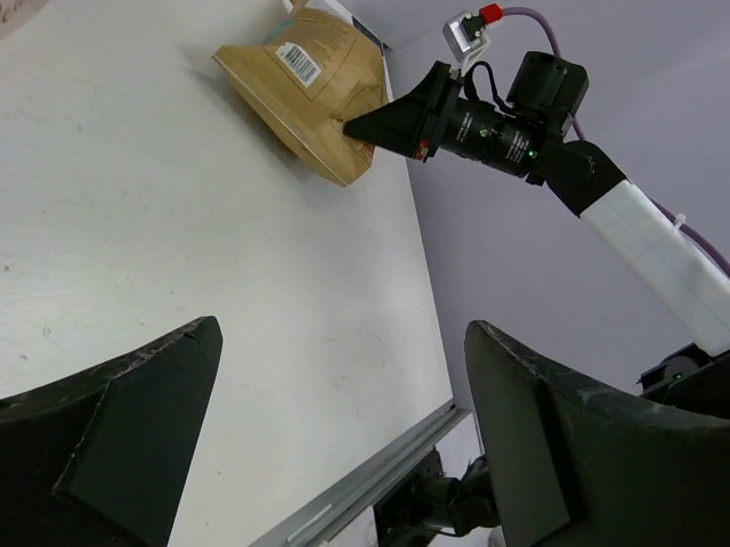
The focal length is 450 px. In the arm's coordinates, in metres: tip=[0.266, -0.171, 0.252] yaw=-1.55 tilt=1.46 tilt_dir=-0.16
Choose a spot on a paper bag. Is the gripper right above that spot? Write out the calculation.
Paper bag: pixel (308, 91)
Spot straight below the gripper: (11, 400)
Error right in the image ~ 0.126 m
Error up in the image ~ 0.321 m
Image right, in the arm's axes = (cos(yaw), sin(yaw)) = (cos(-1.55), sin(-1.55)) = (0.021, -1.000)
Image up, in the arm's axes = (-sin(yaw), cos(yaw)) = (1.000, 0.021)
Move = error right * image right + error up * image up = 0.126 * (0.021, -1.000) + 0.321 * (1.000, 0.021) = (0.324, -0.119) m
Goal = tip + move = (0.266, -0.171) + (0.324, -0.119) = (0.590, -0.290) m
Length of the move = sqrt(0.324**2 + (-0.119)**2) = 0.345 m
Lined up (within 0.02 m)? 0.345 >= 0.02, so no
